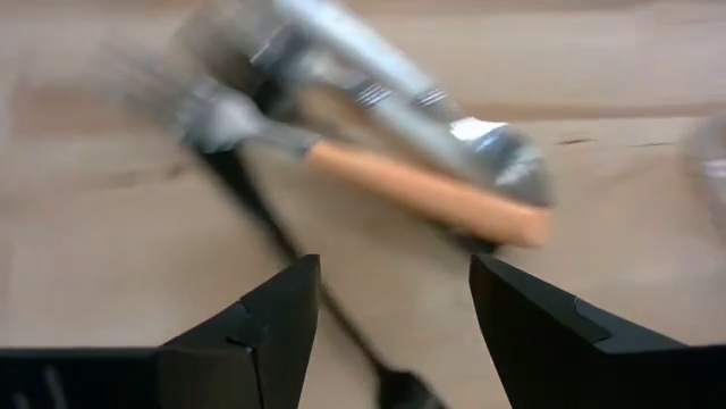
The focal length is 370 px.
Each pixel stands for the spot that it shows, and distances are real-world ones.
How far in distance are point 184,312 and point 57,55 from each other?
123mm

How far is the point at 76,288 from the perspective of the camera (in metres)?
0.146

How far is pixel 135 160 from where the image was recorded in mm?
156

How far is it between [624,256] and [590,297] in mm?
30

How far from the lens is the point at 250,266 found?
15.8cm

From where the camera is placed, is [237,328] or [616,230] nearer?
[237,328]

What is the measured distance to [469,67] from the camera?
18.7 cm

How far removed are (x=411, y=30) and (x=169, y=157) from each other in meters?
0.130

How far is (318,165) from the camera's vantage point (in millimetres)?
160

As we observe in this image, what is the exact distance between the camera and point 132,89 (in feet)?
0.523

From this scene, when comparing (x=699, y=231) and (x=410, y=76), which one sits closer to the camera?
(x=410, y=76)

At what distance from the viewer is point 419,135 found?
0.566 feet

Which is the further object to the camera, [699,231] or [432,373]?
[699,231]

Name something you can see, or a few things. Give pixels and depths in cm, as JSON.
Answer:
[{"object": "orange-handled fork", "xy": [386, 186], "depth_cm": 15.9}]

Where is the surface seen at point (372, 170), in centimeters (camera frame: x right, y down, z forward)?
(0.3, -1.6, 15.9)

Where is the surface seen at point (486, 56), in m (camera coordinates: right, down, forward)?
(0.063, -0.078, 0.190)

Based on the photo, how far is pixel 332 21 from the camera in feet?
0.577

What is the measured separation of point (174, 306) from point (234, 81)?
0.326 ft
